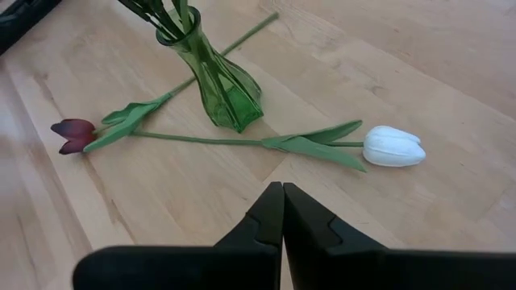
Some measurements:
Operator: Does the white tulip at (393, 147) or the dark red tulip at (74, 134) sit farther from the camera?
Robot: the dark red tulip
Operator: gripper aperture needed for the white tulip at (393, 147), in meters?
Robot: 0.032 meters
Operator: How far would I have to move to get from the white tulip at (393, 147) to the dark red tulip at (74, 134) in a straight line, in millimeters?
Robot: 359 millimeters
